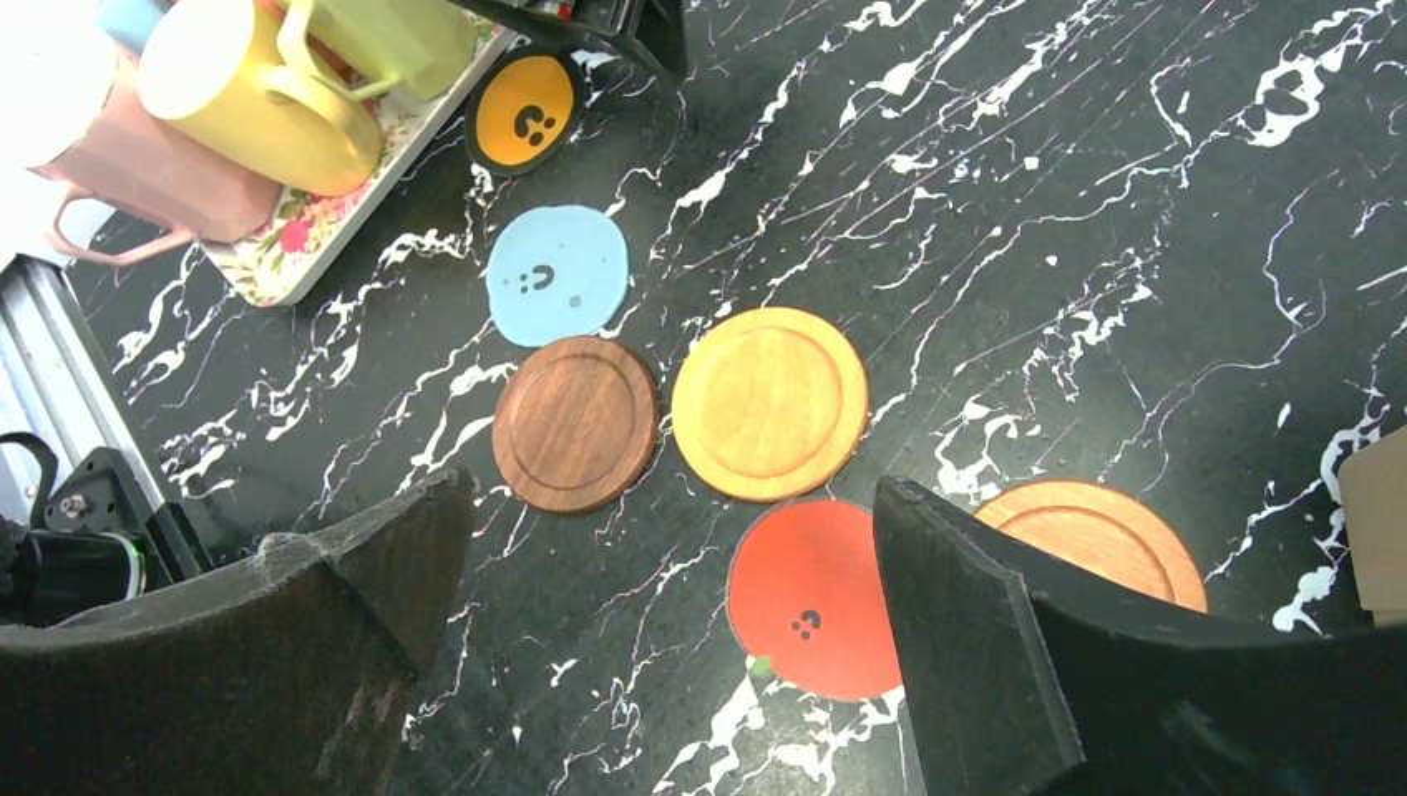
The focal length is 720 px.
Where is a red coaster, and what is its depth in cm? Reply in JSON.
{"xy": [808, 614], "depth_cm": 29.8}
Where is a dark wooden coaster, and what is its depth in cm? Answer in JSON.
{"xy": [578, 405], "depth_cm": 35.5}
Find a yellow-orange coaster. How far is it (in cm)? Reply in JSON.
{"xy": [769, 410], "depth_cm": 32.2}
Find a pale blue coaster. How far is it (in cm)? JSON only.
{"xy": [559, 257], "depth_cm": 38.9}
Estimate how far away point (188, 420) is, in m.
0.45
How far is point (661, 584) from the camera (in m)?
0.32
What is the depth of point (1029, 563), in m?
0.10
